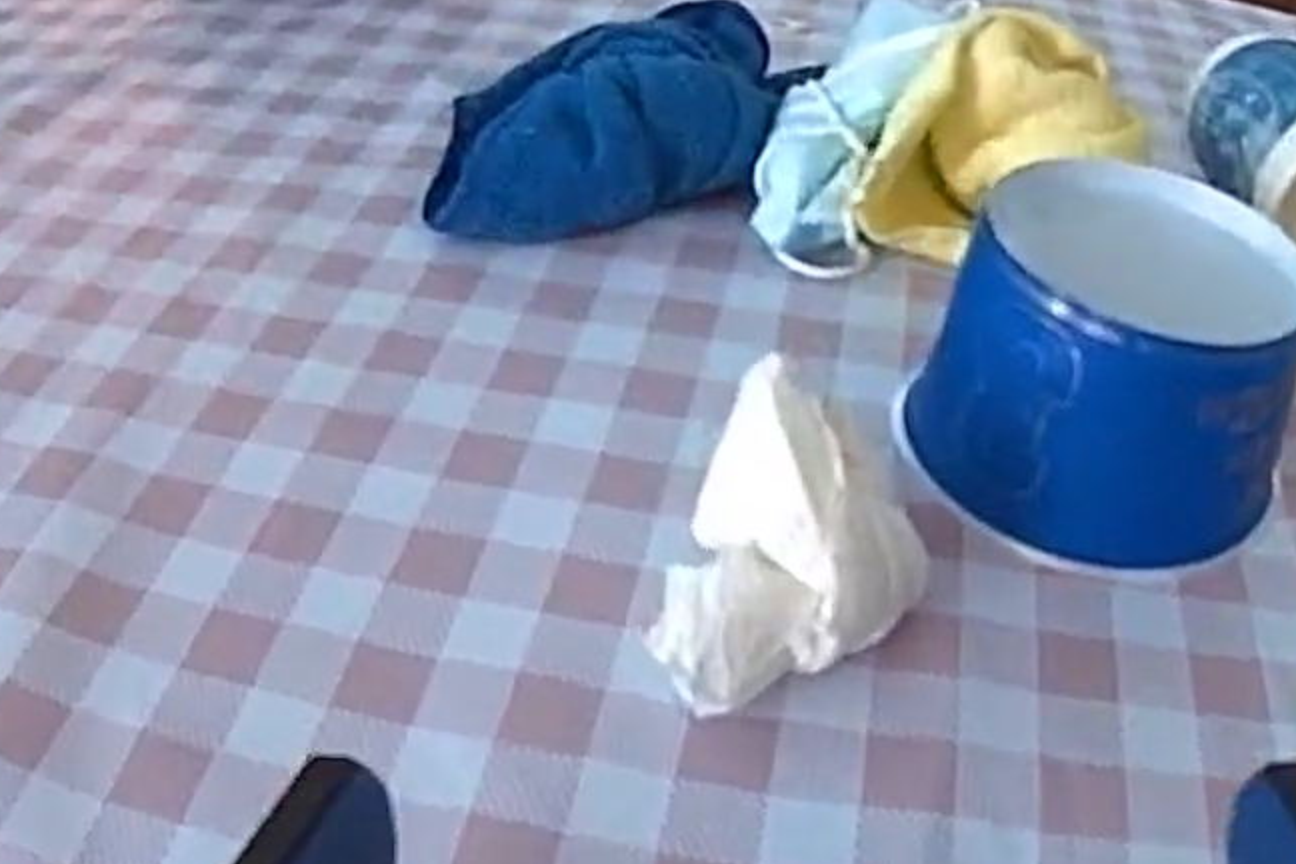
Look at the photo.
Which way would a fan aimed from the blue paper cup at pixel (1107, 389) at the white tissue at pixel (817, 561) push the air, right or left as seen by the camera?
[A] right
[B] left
B
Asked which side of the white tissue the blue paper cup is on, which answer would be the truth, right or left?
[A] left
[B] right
B
